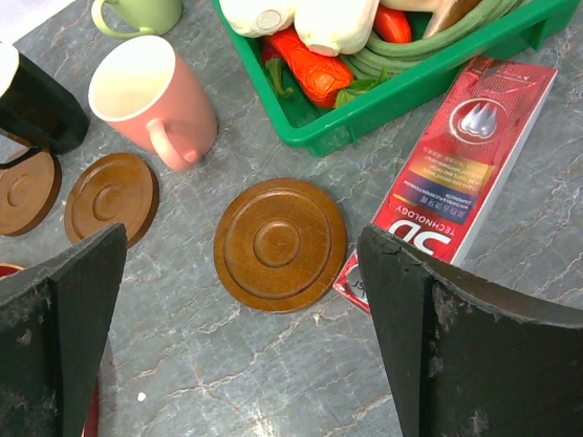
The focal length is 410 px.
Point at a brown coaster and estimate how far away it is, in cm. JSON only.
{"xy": [281, 238], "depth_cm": 32.9}
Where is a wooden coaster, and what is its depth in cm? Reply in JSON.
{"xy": [22, 193], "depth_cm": 47.1}
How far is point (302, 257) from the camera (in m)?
0.32
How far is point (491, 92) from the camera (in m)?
0.28
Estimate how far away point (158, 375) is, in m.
0.33
